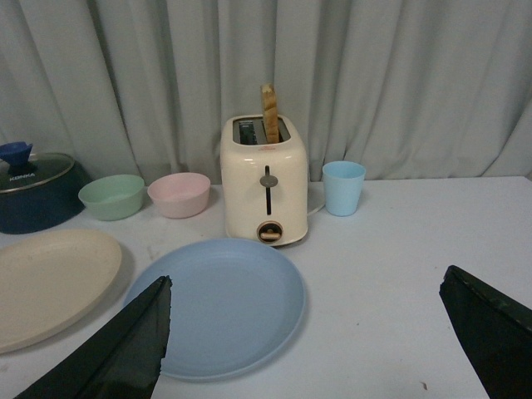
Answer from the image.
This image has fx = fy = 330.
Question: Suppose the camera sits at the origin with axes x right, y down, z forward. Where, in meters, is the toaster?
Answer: (-0.003, -0.037, 0.456)

